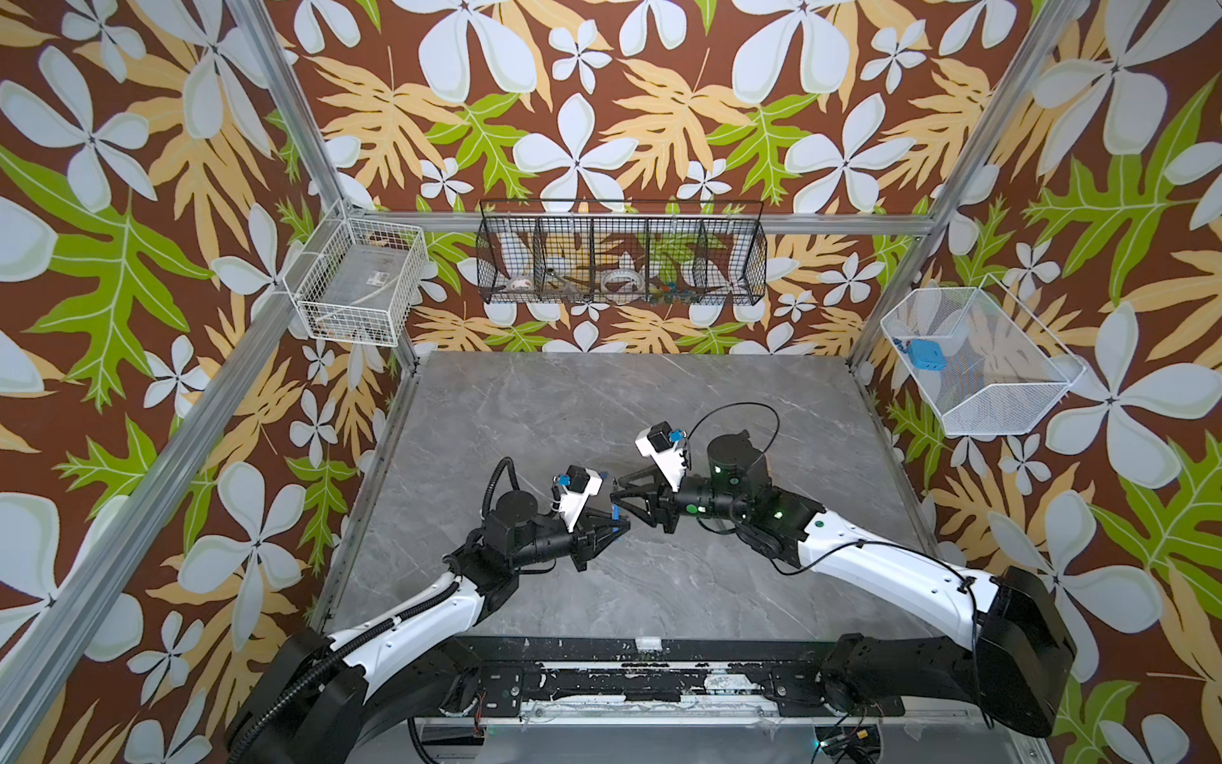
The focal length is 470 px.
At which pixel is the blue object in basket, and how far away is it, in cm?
(925, 353), 87.5 cm
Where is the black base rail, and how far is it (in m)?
(519, 677), 0.766 m
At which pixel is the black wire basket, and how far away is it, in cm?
(561, 253), 101.7 cm
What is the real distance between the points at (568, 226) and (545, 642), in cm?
78.8
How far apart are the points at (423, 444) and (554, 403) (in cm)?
31.4
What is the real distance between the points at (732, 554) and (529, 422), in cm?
53.8
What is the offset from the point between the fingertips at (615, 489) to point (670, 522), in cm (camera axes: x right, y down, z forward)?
7.5, 3.2, -7.3
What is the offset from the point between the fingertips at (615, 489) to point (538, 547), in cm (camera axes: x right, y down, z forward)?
-11.1, 7.7, -3.9
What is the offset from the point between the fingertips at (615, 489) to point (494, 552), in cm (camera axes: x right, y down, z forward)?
-16.8, 7.5, -7.0
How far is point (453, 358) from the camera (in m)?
1.252
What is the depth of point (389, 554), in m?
0.904
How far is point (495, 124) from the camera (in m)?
0.819
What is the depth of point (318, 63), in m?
0.756
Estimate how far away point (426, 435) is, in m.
1.096
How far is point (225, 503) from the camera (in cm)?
65.9
